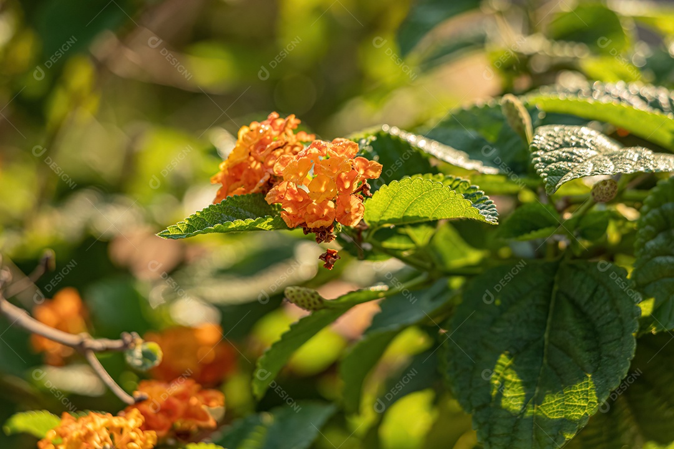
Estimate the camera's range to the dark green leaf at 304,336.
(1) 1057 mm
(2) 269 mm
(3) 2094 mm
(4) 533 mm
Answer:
(2)
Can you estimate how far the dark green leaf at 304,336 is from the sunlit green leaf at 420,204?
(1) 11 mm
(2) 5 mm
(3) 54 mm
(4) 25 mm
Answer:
(3)
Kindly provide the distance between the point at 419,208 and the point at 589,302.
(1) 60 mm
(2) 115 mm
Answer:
(1)
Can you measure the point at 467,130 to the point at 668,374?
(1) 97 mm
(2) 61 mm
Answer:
(1)
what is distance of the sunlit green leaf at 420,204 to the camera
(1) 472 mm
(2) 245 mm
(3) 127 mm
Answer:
(2)
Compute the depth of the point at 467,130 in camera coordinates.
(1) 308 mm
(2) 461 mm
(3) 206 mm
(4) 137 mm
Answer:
(1)
